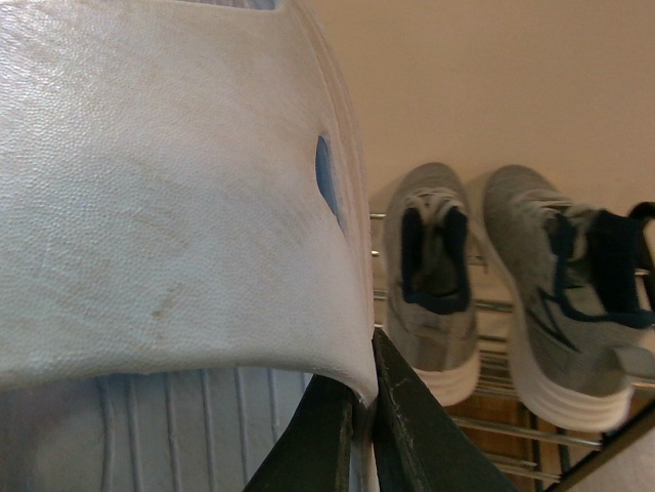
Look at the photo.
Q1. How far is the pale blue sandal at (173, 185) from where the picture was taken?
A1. 6.0 cm

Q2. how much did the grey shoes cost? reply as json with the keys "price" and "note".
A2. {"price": null, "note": "can't tell the price from a photo"}

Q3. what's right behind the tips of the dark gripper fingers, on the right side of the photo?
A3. a pair of grey sneakers is sitting behind and to the right of the gripper fingers.

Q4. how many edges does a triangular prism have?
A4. nine edges

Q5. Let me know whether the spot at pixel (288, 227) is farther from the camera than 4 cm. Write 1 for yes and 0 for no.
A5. 1

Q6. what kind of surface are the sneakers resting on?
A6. a rack of metal bars

